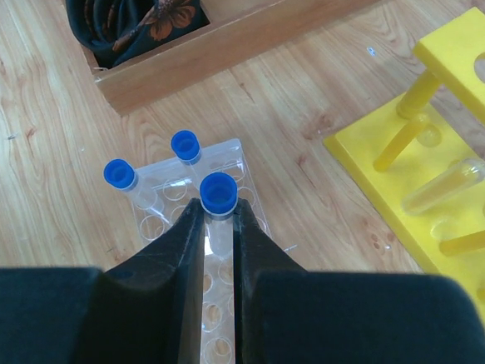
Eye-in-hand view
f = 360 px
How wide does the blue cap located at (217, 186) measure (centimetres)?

Close to 1.3 centimetres.

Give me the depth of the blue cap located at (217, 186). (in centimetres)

The depth is 12.3 centimetres.

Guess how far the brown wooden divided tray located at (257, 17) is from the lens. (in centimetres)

About 25.1 centimetres.

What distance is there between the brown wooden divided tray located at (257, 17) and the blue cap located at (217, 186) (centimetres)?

approx 17.1 centimetres

